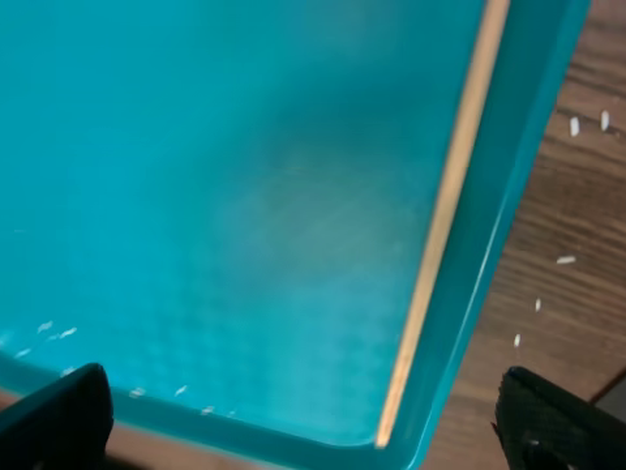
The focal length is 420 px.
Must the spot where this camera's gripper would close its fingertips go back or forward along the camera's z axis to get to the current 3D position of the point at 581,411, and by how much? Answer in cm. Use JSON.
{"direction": "back", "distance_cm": 2.3}

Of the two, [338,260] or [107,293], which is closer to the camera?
[338,260]

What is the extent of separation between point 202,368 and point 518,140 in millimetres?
195

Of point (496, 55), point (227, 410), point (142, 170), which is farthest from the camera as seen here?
point (227, 410)

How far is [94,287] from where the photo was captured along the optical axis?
8.80 inches

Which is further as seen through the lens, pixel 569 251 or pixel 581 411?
pixel 569 251

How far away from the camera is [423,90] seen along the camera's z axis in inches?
5.32

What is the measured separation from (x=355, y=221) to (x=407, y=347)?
67 mm

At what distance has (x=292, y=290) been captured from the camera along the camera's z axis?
19.1 centimetres

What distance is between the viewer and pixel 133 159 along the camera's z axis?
17.5cm

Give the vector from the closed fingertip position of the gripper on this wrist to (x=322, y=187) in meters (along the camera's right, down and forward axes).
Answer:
(0.006, -0.053, 0.066)

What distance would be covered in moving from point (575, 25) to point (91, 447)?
0.158 m

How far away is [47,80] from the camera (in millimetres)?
165

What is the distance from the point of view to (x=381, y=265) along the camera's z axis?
0.569ft

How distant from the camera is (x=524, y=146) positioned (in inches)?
5.21

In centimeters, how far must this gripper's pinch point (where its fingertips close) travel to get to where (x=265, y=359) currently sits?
13.0

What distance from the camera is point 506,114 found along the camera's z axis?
12.9cm

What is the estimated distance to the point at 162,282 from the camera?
208mm

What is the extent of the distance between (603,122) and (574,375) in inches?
4.30

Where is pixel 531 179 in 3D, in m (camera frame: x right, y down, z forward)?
(0.073, -0.019, 0.143)

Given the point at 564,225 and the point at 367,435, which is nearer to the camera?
the point at 564,225

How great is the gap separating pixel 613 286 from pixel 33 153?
0.798 feet

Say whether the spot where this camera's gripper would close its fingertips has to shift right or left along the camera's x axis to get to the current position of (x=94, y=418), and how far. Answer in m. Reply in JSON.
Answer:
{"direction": "left", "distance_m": 0.043}

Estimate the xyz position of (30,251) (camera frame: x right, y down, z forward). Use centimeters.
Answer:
(-15.1, 0.9, 22.1)

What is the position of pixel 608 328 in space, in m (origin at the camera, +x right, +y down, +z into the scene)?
(0.114, 0.036, 0.165)

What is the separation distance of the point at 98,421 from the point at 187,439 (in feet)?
0.611

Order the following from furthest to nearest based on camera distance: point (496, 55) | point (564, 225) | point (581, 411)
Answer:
point (564, 225)
point (496, 55)
point (581, 411)
